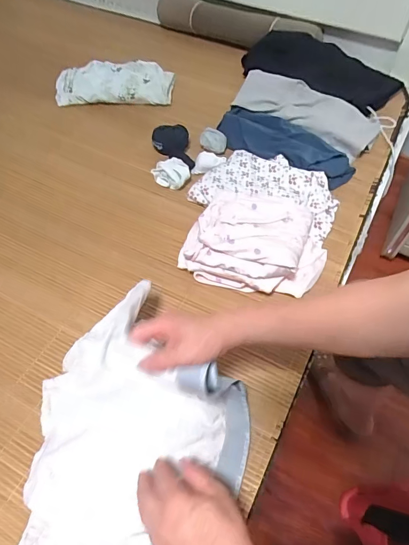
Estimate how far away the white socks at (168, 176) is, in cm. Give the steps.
Edge pixels: (150, 172), (190, 172)
Physical span ≈ 8.4 cm
Span in pixels = 190 - 150 = 40 px
Focal length ≈ 380 px
Distance from the camera = focal length * physical span / span in pixels = 380 * 8.4 / 40 = 79.8 cm
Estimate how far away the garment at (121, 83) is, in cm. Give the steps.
Edge pixels: (55, 83), (174, 82)
Physical span ≈ 30.6 cm
Span in pixels = sqrt((174 - 55)^2 + (83 - 82)^2) = 119 px
Distance from the camera = focal length * physical span / span in pixels = 380 * 30.6 / 119 = 97.7 cm
